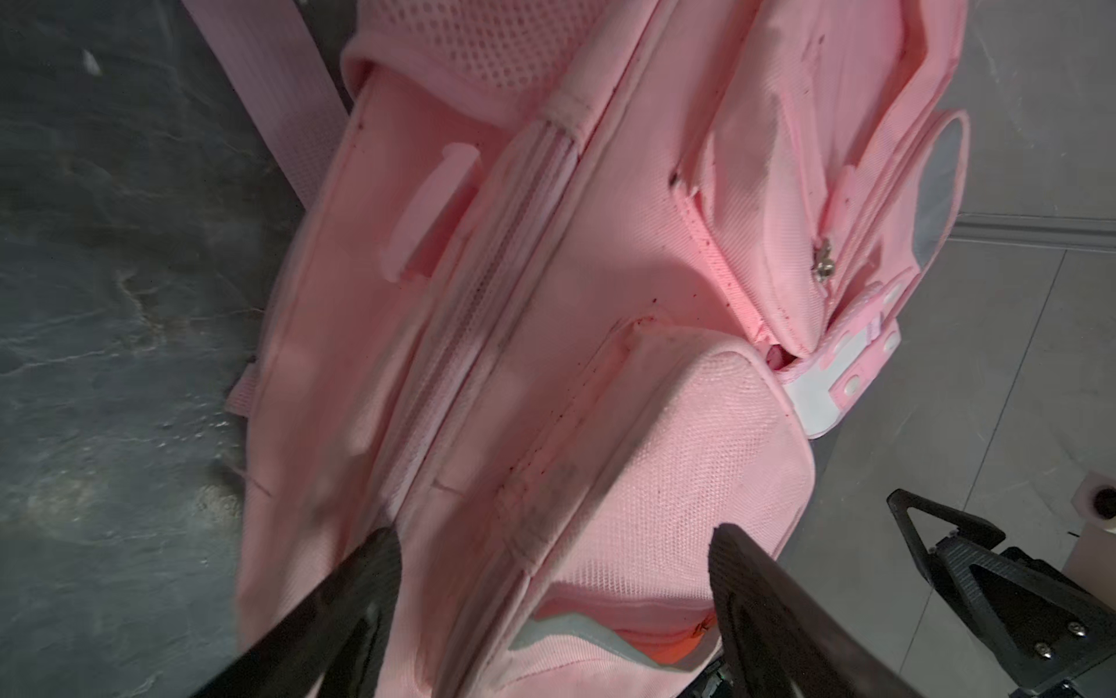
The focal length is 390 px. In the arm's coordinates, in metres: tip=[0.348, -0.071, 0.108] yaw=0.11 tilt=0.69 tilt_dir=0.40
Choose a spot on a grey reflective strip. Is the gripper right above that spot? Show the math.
Grey reflective strip: at (939, 173)
Spot straight below the gripper: (554, 557)
Gap right in the image ≈ 0.246 m
Gap up in the image ≈ 0.093 m
Image right, in the arm's axes = (cos(yaw), sin(yaw)) = (cos(0.11), sin(0.11)) = (0.994, 0.110)
Image up, in the arm's axes = (-sin(yaw), cos(yaw)) = (-0.110, 0.994)
Move = gap right × image right + gap up × image up = 0.246 × (0.994, 0.110) + 0.093 × (-0.110, 0.994) = (0.234, 0.120) m
Target = tip + move = (0.348, -0.071) + (0.234, 0.120) = (0.582, 0.049) m
Distance to move = √(0.234² + 0.120²) = 0.263 m
Lined up (within 0.02 m)? 0.263 ≥ 0.02, so no
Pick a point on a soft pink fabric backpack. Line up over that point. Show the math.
Soft pink fabric backpack: at (633, 202)
Spot straight below the gripper: (554, 557)
Gap right in the image ≈ 0.032 m
Gap up in the image ≈ 0.077 m
Image right, in the arm's axes = (cos(yaw), sin(yaw)) = (cos(0.11), sin(0.11)) = (0.994, 0.110)
Image up, in the arm's axes = (-sin(yaw), cos(yaw)) = (-0.110, 0.994)
Move = gap right × image right + gap up × image up = 0.032 × (0.994, 0.110) + 0.077 × (-0.110, 0.994) = (0.023, 0.080) m
Target = tip + move = (0.348, -0.071) + (0.023, 0.080) = (0.371, 0.009) m
Distance to move = √(0.023² + 0.080²) = 0.083 m
Already lined up (within 0.02 m)? 0.083 ≥ 0.02, so no
